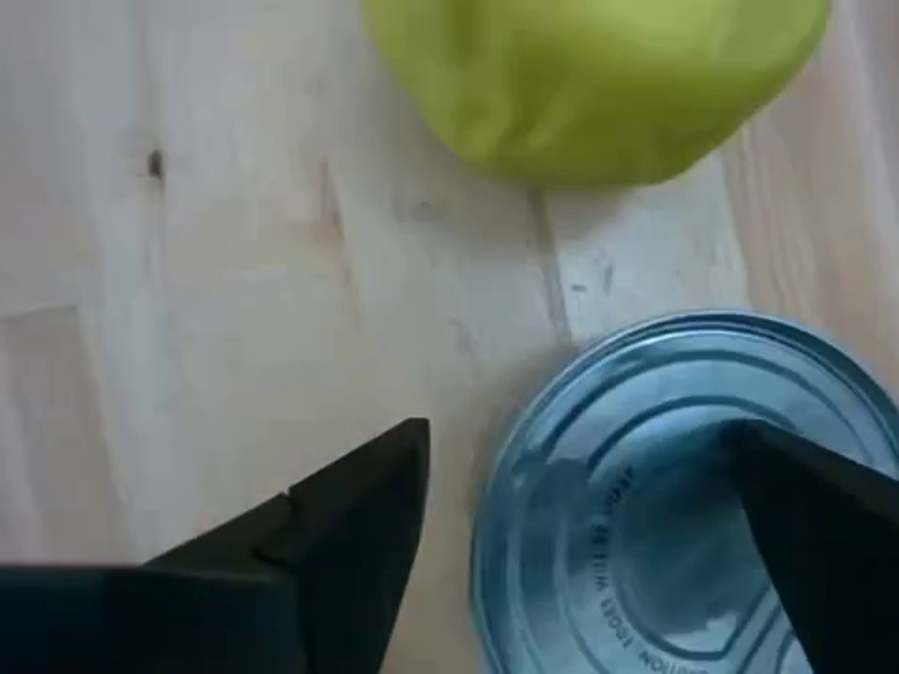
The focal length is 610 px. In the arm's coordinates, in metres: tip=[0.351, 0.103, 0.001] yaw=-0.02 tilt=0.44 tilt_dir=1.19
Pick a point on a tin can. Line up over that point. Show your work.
Tin can: pixel (705, 491)
Going straight down, the gripper lands at: (587, 443)
Offset right in the image ≈ 0.020 m
Offset up in the image ≈ -0.008 m
Image right, in the arm's axes = (cos(yaw), sin(yaw)) = (cos(-0.02), sin(-0.02)) = (1.000, -0.020)
Image up, in the arm's axes = (-sin(yaw), cos(yaw)) = (0.020, 1.000)
Move = offset right × image right + offset up × image up = 0.020 × (1.000, -0.020) + (-0.008) × (0.020, 1.000) = (0.020, -0.008) m
Target = tip + move = (0.351, 0.103) + (0.020, -0.008) = (0.371, 0.095) m
Distance to move = √(0.020² + (-0.008)²) = 0.022 m
Lined up already (within 0.02 m)? 0.022 ≥ 0.02, so no
